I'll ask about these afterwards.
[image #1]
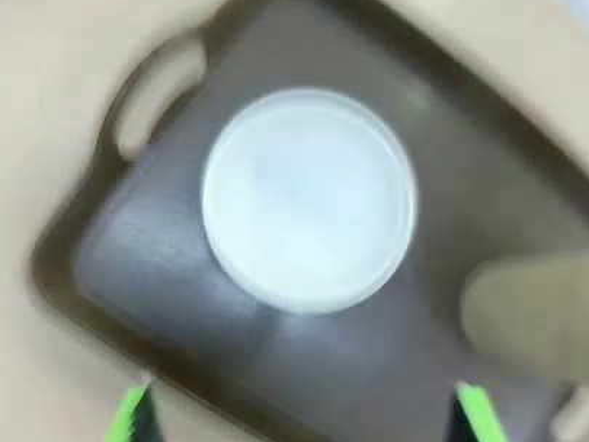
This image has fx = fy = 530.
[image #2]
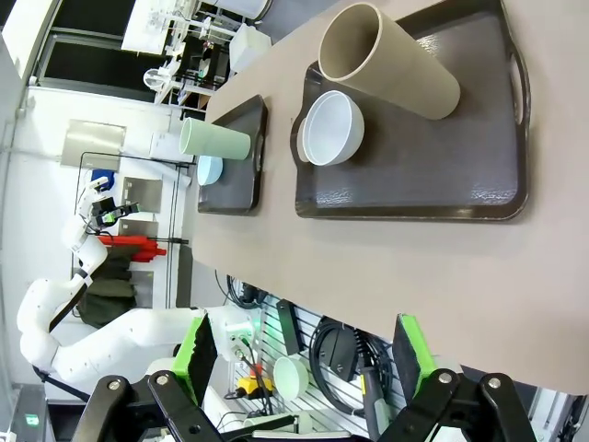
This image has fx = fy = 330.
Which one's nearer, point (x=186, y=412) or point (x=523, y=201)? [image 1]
point (x=186, y=412)

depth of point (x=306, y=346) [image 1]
32.0 centimeters

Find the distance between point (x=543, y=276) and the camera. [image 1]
26.1 centimeters

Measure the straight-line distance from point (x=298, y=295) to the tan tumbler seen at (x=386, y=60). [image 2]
43.8 centimeters

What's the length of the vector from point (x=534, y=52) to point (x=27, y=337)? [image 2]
118.7 centimeters

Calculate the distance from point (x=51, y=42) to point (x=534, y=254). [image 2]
480.7 centimeters

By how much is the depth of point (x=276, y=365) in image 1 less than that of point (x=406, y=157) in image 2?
10.0 centimeters

